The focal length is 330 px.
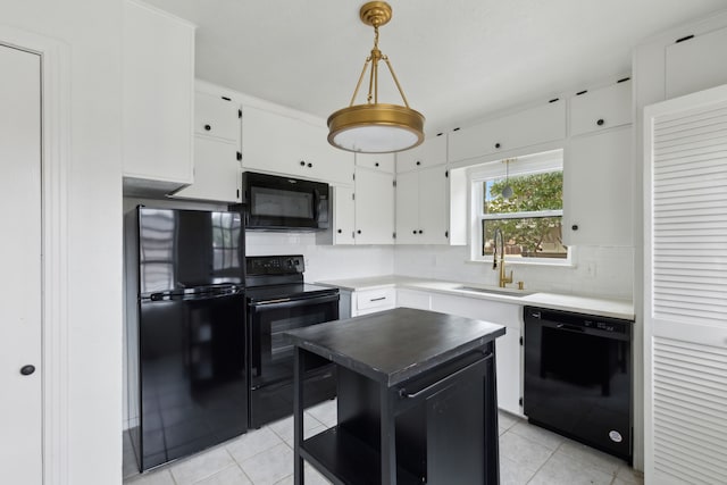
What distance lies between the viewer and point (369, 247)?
400cm

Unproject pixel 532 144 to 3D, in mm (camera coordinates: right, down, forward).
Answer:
(1403, -813, 2730)

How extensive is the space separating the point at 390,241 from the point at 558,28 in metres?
2.46

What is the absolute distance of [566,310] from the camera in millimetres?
2225

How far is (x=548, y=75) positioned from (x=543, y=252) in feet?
4.93

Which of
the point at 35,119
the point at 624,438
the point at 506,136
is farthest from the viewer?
the point at 506,136

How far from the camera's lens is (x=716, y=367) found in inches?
64.5

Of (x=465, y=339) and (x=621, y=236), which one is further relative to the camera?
(x=621, y=236)

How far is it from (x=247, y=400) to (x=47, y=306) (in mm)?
1384

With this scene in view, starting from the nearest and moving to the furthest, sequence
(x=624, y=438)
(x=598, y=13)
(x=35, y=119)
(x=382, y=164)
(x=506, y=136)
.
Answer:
1. (x=35, y=119)
2. (x=598, y=13)
3. (x=624, y=438)
4. (x=506, y=136)
5. (x=382, y=164)

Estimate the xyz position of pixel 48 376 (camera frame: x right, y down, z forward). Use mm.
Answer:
(-1328, 565, 1383)

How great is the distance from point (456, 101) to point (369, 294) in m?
1.89

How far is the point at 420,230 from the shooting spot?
3.65 meters

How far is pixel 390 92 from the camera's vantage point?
2.60 m

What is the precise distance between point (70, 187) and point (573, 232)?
306cm

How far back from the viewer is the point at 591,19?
176cm

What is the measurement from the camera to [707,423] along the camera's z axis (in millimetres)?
1653

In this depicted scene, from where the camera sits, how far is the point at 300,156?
3.00 meters

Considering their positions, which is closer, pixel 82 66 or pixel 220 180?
pixel 82 66

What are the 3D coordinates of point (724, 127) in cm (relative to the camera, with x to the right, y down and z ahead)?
(178, -57, 162)

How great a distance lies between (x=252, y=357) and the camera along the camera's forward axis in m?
2.37

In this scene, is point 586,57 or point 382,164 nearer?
point 586,57

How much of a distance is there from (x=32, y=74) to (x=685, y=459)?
3551 millimetres
